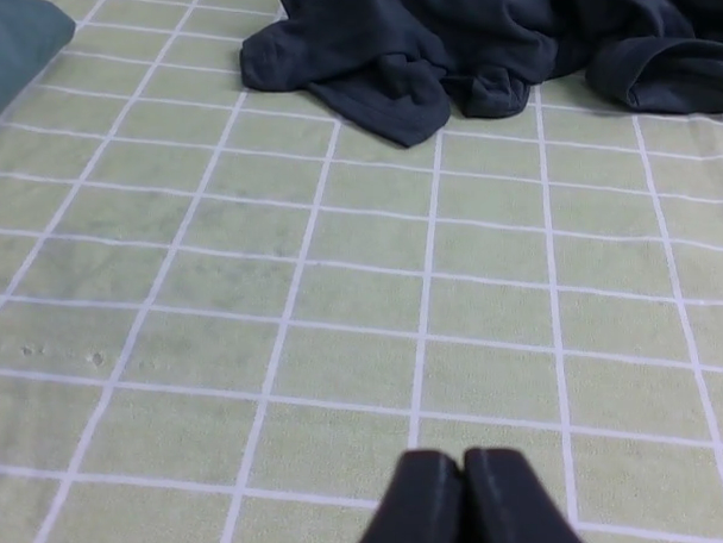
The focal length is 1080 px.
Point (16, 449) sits 32 cm from the camera.
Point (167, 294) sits 38 cm from the camera.
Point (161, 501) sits 30 cm from the camera.
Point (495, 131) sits 50 cm from the camera.
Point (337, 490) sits 31 cm from the camera.
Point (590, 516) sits 31 cm from the camera.
